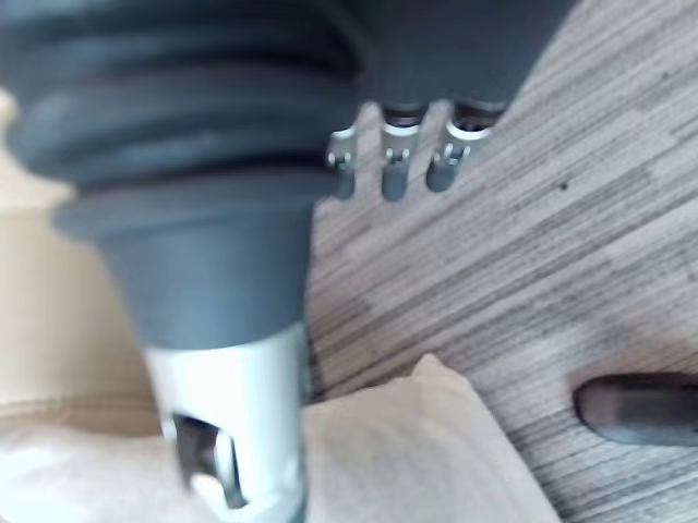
Between pixel 603,214 and pixel 62,337, how far is it? Answer in cm. Tell me briefly.
Answer:
Best guess: 51.9 centimeters.
Report the depth value at pixel 298,466. Answer in cm. Tell me briefly.
Answer:
Its depth is about 7.9 centimeters.
What's the straight distance from pixel 510,17 over to pixel 519,262? Answer in cm. Tell me briefly.
Answer:
That's roughly 37.5 centimeters.
Pixel 527,96: more than 20 centimeters from the lens or not?
Answer:
yes
